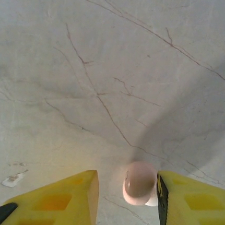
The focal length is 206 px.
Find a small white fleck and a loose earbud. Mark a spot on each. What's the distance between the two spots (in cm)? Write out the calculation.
Small white fleck: pixel (13, 178), depth: about 9.0 cm
Loose earbud: pixel (138, 183), depth: about 9.8 cm
Difference in the image plane: about 5.6 cm
Depth difference = 9.8 - 9.0 = 0.8 cm
Total distance = sqrt(difference in the image plane^2 + depth difference^2) = sqrt(5.6^2 + 0.8^2) = 5.7 cm
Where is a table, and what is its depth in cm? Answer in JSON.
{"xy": [117, 56], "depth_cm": 8.7}
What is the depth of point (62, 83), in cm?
8.4
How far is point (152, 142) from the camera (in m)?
0.104
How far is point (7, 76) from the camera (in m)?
0.078
